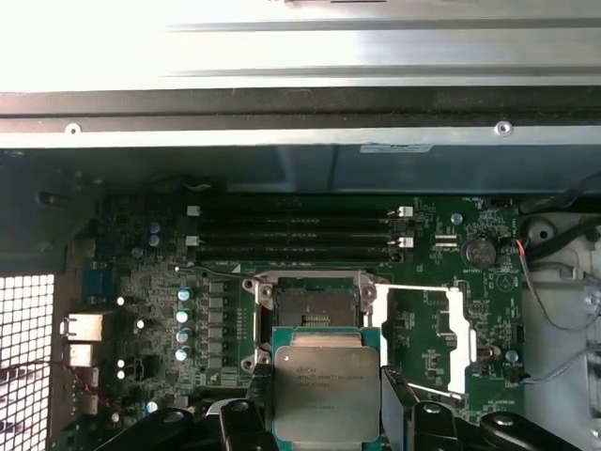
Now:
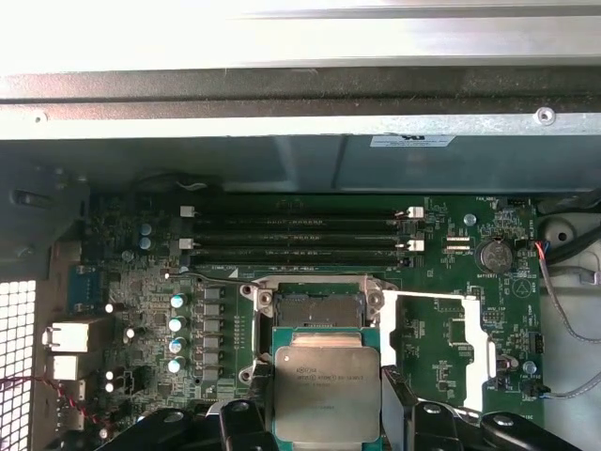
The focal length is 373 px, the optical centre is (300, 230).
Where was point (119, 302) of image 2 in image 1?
[129, 295]
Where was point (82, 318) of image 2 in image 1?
[95, 310]
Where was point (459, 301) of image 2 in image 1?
[444, 293]
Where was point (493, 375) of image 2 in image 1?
[474, 360]
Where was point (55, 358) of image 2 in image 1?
[72, 346]
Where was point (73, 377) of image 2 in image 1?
[88, 364]
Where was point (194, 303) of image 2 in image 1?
[200, 297]
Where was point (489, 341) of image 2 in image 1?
[471, 329]
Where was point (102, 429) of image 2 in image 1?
[114, 413]
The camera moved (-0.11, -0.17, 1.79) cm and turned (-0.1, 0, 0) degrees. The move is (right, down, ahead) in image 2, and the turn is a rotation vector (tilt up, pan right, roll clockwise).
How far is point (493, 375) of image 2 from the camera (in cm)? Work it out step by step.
In image 1: (474, 360)
Lens distortion: small
Without the rotation = (474, 360) rotated by (0.1, 0, 0) degrees = (474, 359)
Shift in x = 474 − 493 = -19 px
Pixels from centre = 474 − 300 = 174 px
Depth = (focal length × move right − pixels from centre × move ahead) ÷ shift = (373 × (-0.11) − 174 × 1.79) ÷ (-19) = (-41.03 − 311.46) ÷ (-19) = -352.49 ÷ (-19) = 18.6 cm
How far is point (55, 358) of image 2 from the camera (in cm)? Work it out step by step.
In image 1: (72, 346)
Lens distortion: small
Without the rotation = (72, 346) rotated by (0.1, 0, 0) degrees = (72, 345)
Shift in x = 72 − 55 = 17 px
Pixels from centre = 72 − 300 = -228 px
Depth = (focal length × move right − pixels from centre × move ahead) ÷ shift = (373 × (-0.11) − (-228) × 1.79) ÷ 17 = (-41.03 − (-408.12)) ÷ 17 = 367.09 ÷ 17 = 21.6 cm
